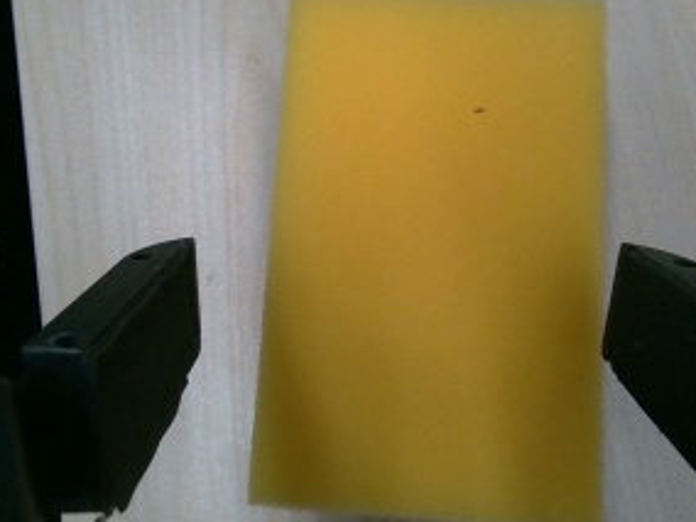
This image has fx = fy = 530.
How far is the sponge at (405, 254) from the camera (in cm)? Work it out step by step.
Actual size ≈ 6.7 cm
Edges: (270, 248), (600, 263)
Size in the image = sqrt((600 - 270)^2 + (263 - 248)^2) = 330 px
Distance from the camera = focal length * actual size / size in the image = 530 * 6.7 / 330 = 10.8 cm
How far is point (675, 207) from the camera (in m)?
0.142
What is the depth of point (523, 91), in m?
0.112
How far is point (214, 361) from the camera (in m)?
0.143
